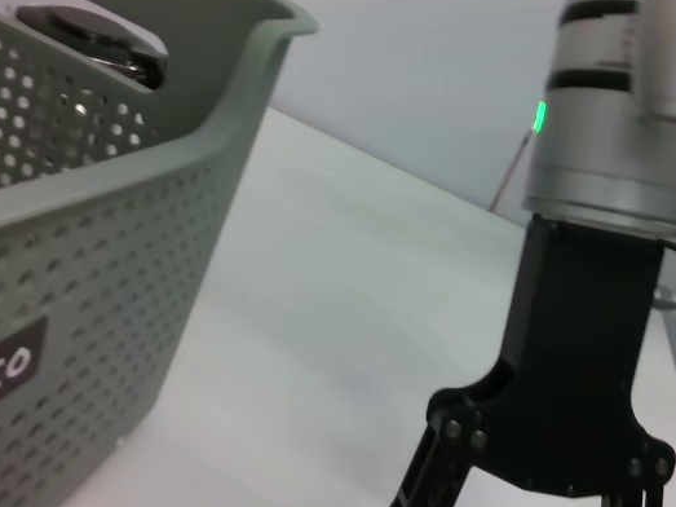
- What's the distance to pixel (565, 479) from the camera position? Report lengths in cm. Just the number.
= 26.7
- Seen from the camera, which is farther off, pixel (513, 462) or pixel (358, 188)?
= pixel (358, 188)
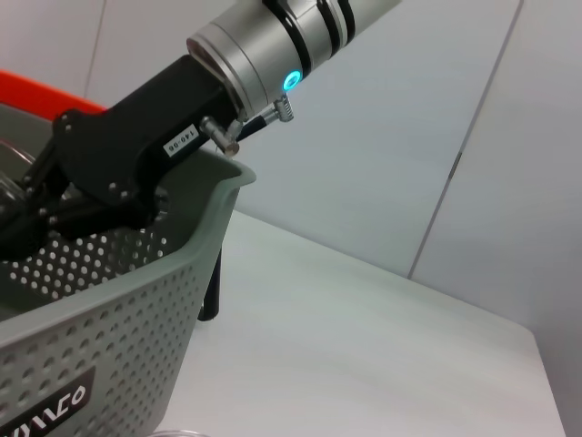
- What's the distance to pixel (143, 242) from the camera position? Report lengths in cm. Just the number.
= 40.9
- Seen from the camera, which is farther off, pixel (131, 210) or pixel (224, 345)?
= pixel (224, 345)
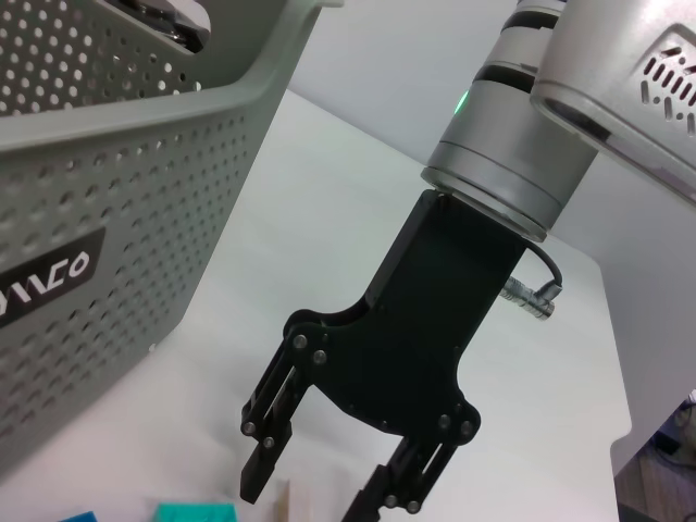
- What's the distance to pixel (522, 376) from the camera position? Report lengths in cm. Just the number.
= 50.4
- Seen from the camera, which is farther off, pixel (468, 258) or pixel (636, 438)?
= pixel (636, 438)
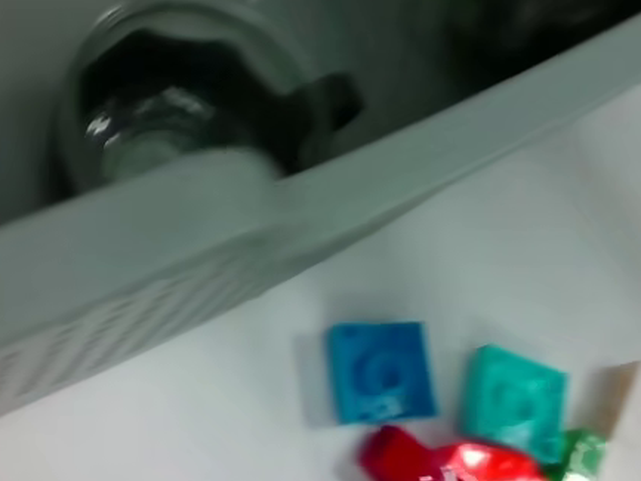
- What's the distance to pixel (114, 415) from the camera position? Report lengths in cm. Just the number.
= 25.9
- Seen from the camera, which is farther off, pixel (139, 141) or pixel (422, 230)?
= pixel (422, 230)
